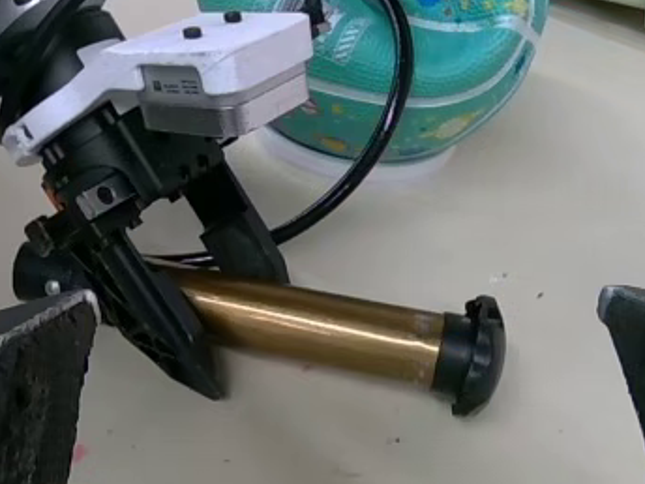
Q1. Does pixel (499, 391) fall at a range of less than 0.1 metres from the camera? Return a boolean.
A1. false

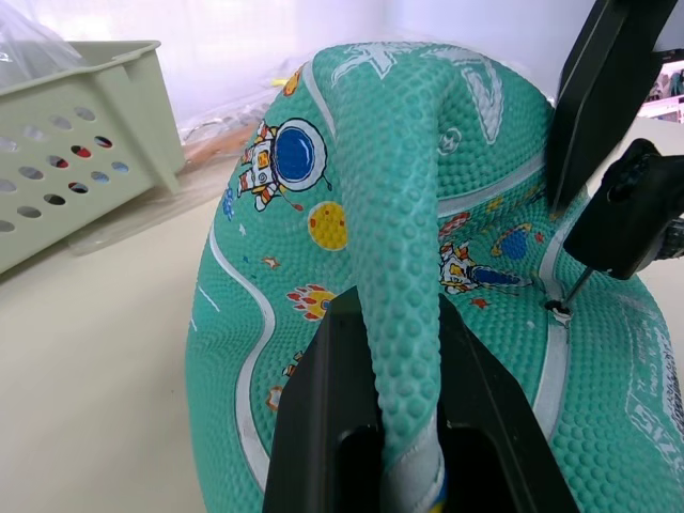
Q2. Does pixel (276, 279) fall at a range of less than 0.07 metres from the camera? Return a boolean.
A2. false

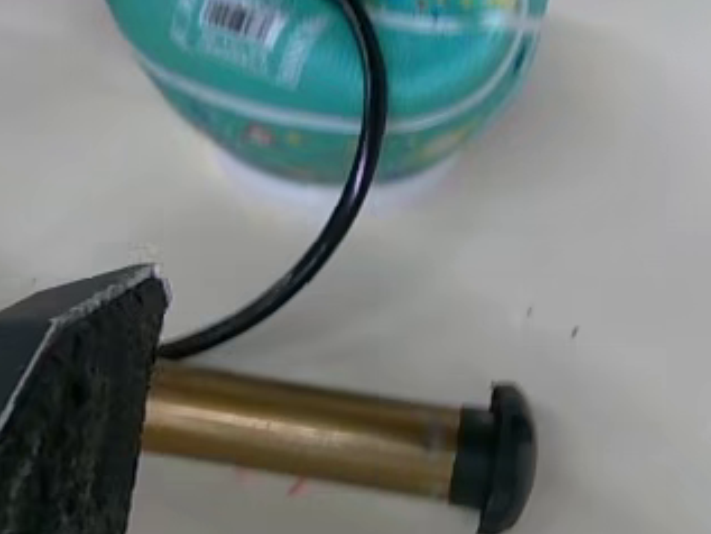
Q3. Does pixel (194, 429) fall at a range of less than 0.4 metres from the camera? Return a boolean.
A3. true

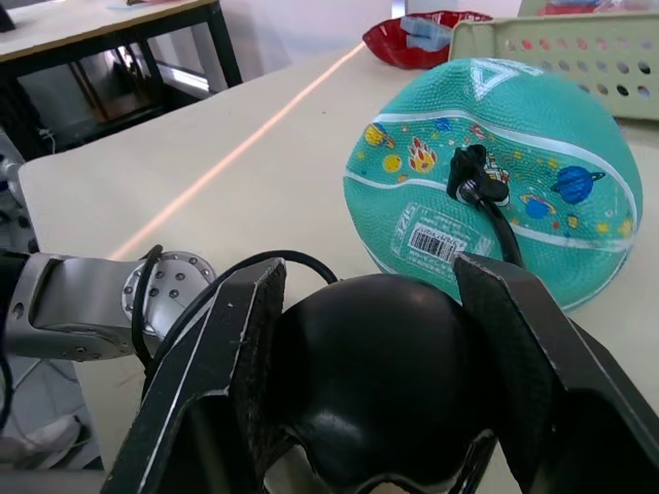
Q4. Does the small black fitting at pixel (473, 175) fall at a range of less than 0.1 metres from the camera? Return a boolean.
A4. false

